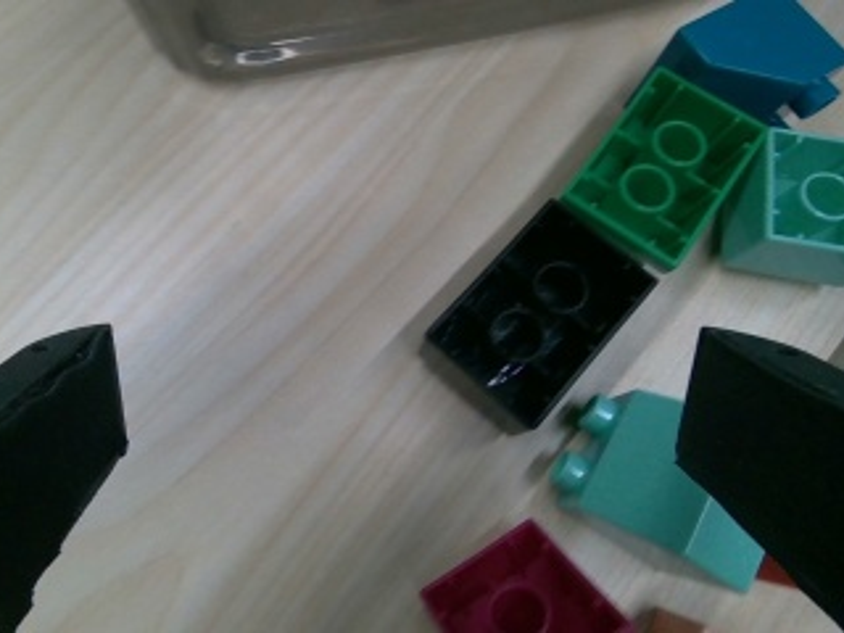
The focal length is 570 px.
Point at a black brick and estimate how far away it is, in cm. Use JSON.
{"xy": [539, 315], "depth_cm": 13.7}
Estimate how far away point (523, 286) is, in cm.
13.8
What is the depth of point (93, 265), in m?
0.163
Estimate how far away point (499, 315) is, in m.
0.138
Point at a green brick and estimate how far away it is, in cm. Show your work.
Pixel: (663, 164)
Edges: (613, 128), (719, 206)
Size in pixels = √((719 − 613)² + (206 − 128)²) = 132 px
Real size ≈ 3.2 cm
Depth = focal length × real size ÷ size in pixels = 570 × 3.2 ÷ 132 = 13.8 cm
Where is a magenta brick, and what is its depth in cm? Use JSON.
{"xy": [520, 600], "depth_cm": 12.1}
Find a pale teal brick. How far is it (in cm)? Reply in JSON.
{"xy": [655, 483], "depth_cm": 11.9}
